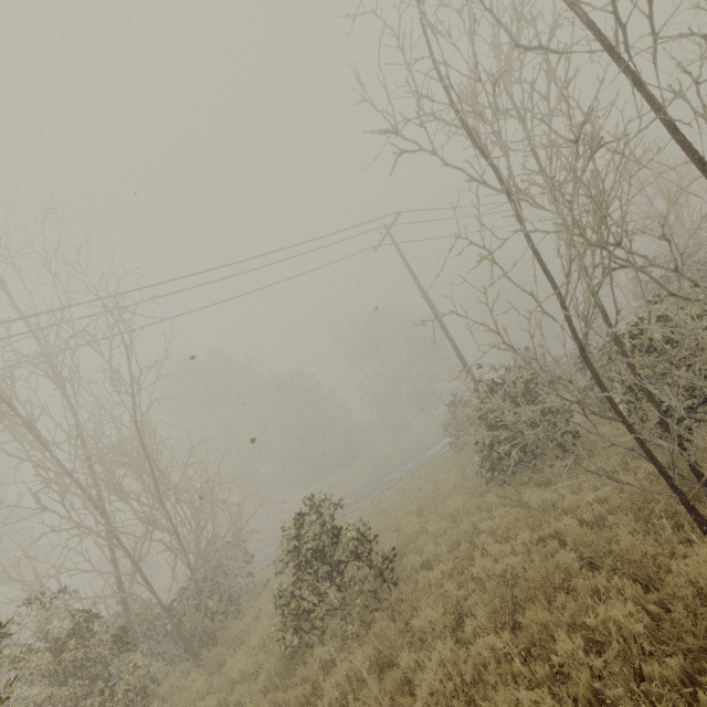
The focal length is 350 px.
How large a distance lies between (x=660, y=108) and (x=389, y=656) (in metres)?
8.55

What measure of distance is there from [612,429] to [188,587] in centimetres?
1329

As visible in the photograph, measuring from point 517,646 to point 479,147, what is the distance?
7842 mm

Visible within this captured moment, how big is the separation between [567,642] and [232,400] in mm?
33266

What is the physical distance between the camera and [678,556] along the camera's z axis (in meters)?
4.94

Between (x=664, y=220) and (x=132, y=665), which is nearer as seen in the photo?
(x=664, y=220)

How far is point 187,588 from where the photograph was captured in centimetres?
1089

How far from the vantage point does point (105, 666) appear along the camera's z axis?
6.65 metres

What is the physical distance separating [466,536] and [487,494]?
120 inches

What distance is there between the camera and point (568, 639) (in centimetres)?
406

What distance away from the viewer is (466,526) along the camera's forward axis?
9.22m

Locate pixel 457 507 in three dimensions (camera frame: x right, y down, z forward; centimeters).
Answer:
(320, 473, 1085)

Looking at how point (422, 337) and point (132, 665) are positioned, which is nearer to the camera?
point (132, 665)

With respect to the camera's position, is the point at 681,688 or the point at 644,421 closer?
the point at 681,688

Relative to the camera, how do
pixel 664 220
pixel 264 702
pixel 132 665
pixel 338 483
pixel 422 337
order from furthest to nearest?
pixel 422 337 → pixel 338 483 → pixel 132 665 → pixel 264 702 → pixel 664 220

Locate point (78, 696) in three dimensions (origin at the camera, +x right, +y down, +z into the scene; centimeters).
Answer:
(-512, 640, 660)

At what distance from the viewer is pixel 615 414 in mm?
5652

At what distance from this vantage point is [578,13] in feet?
14.5

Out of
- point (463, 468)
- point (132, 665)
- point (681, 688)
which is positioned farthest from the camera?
point (463, 468)

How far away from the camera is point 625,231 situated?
5.30 metres

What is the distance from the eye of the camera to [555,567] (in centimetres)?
579

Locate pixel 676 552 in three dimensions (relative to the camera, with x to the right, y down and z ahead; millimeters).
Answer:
(4535, 2798, 4961)
